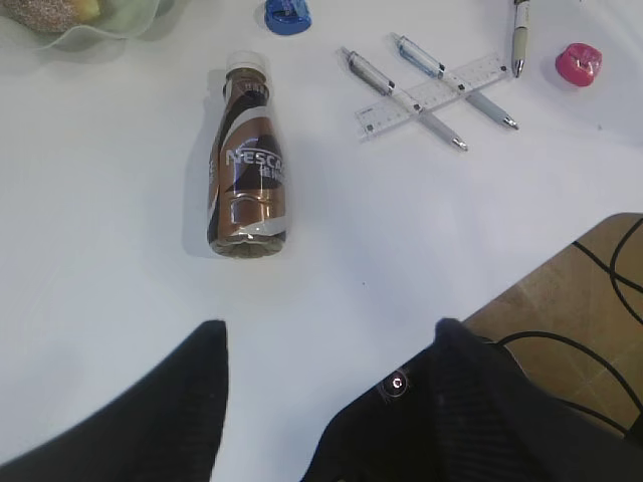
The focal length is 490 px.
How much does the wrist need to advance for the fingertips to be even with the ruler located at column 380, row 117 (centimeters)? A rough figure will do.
approx. 34 centimeters
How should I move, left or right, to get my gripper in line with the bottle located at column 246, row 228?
left
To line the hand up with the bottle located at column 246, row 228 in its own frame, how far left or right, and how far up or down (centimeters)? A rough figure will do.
6 centimeters to the left, 5 centimeters down
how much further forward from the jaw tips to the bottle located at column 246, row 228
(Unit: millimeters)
approx. 219 millimeters
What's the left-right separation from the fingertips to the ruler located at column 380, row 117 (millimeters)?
47 millimeters to the right
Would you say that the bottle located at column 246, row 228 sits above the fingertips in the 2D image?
yes
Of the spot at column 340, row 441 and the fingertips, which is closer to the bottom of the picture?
the spot at column 340, row 441
